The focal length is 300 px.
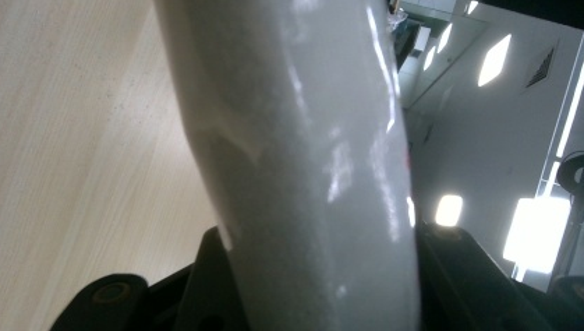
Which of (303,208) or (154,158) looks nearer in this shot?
(303,208)

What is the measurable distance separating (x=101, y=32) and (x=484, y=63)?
13.575ft

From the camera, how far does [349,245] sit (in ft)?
0.20

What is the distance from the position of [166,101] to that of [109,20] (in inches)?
4.02

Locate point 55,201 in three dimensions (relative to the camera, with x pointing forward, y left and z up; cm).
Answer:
(20.6, 16.3, -2.5)

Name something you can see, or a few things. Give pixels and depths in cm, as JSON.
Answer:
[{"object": "bag", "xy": [303, 151], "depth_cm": 5.6}]

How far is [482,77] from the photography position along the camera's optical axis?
3.44 m

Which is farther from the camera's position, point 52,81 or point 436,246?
point 52,81

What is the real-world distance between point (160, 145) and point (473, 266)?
0.31 m

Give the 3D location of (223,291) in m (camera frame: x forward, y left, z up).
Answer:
(0.063, 0.014, -0.026)

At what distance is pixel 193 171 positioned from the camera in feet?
1.34

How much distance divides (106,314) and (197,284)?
0.02 m

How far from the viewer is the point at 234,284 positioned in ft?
0.22

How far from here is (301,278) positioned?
0.194 feet

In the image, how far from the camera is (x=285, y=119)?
5.4 cm

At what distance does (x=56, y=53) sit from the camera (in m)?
0.17

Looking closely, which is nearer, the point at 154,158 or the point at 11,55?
the point at 11,55

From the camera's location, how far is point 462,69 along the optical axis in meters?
3.55
